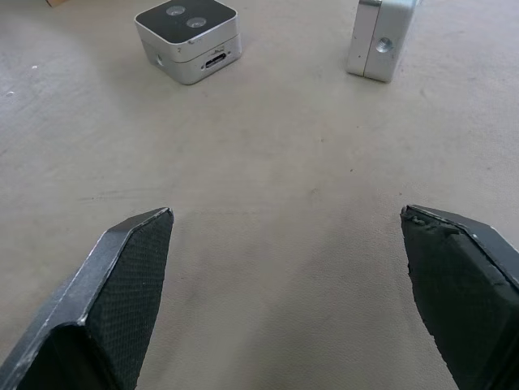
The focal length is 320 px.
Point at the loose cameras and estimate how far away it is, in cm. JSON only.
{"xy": [190, 38], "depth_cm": 15.5}
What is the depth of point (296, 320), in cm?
9.6
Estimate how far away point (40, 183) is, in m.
0.134
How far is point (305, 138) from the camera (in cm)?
14.2
